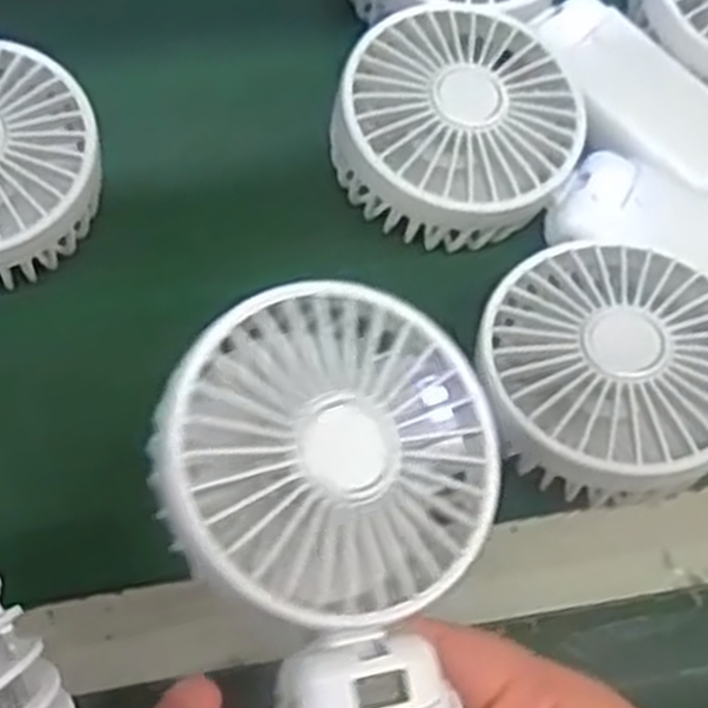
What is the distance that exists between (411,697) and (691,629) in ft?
0.41

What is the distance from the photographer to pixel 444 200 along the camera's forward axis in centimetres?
39.2

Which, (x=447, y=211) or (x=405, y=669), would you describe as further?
(x=447, y=211)

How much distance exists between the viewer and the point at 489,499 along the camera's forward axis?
0.29 m

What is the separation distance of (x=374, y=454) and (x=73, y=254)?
17.0cm

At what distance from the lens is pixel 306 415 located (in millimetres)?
273

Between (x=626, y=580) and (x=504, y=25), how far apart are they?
20.7cm

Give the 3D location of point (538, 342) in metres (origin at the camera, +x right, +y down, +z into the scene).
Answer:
(0.058, -0.003, 0.367)

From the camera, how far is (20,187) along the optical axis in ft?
1.19

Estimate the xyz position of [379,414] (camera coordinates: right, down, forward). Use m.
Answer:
(0.006, 0.016, 0.280)

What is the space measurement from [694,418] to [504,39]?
6.40 inches

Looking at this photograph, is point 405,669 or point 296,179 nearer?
point 405,669

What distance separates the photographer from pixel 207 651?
1.108ft

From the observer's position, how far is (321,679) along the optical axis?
26.4 cm

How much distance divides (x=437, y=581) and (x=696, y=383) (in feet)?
0.42

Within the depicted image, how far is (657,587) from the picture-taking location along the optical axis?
372 mm

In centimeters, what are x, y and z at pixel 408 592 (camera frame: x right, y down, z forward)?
(1.3, 6.0, 27.3)

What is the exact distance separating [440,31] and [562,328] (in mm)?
126

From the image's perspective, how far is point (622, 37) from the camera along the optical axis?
44.6 centimetres

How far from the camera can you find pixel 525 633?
1.147 feet
